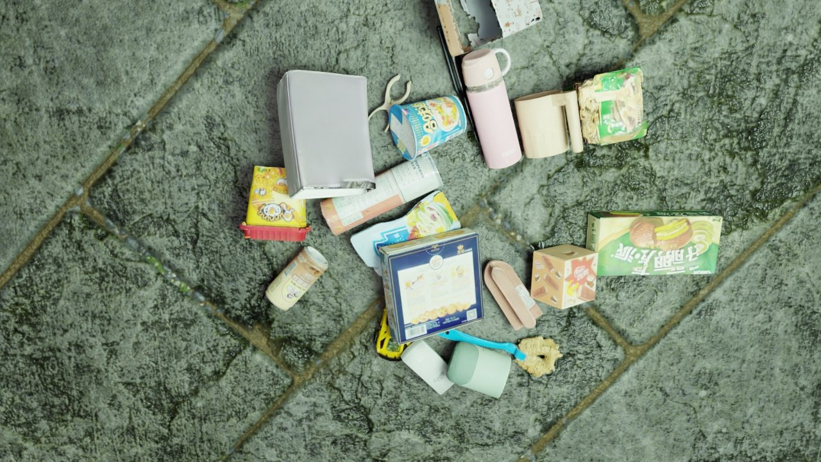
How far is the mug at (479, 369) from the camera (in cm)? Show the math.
Opposite edges: (450, 357), (508, 377)
Actual span ≈ 11.6 cm
Span in the image = √((508 - 450)² + (377 - 357)²) = 61 px
Focal length ≈ 590 px
Distance from the camera = focal length · actual span / span in the image = 590 · 11.6 / 61 = 112.2 cm
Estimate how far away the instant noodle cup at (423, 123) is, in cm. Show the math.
Opposite edges: (391, 134), (466, 116)
Actual span ≈ 13.3 cm
Span in the image = √((466 - 391)² + (134 - 116)²) = 77 px
Distance from the camera = focal length · actual span / span in the image = 590 · 13.3 / 77 = 101.9 cm
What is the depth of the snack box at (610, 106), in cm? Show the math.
Opposite edges: (607, 72), (619, 142)
Actual span ≈ 12.4 cm
Span in the image = √((619 - 607)² + (142 - 72)²) = 71 px
Distance from the camera = focal length · actual span / span in the image = 590 · 12.4 / 71 = 103.0 cm
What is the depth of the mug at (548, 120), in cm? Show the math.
Opposite edges: (545, 91), (554, 155)
Actual span ≈ 11.3 cm
Span in the image = √((554 - 545)² + (155 - 91)²) = 65 px
Distance from the camera = focal length · actual span / span in the image = 590 · 11.3 / 65 = 102.6 cm
